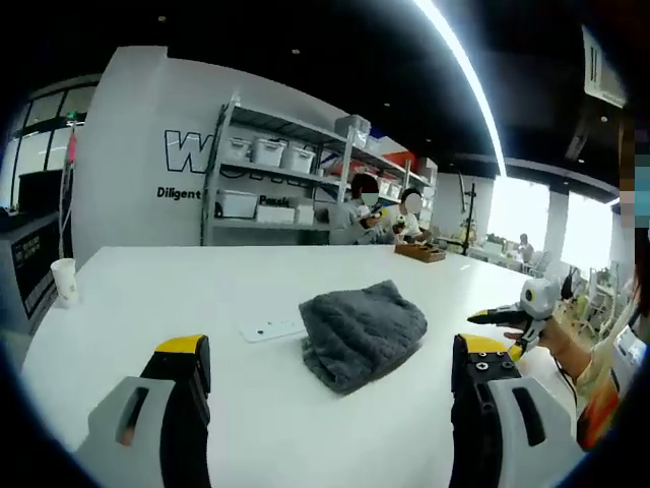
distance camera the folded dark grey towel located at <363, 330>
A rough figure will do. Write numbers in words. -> twenty-nine centimetres
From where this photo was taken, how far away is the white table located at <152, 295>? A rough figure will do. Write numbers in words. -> thirty-four centimetres
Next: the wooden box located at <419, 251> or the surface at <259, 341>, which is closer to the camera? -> the surface at <259, 341>
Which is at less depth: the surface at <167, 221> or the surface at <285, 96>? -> the surface at <167, 221>
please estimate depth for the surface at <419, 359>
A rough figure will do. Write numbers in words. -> thirty-two centimetres
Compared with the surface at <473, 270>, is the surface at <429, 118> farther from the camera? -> yes
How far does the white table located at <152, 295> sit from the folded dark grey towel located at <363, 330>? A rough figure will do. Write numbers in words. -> forty-four centimetres
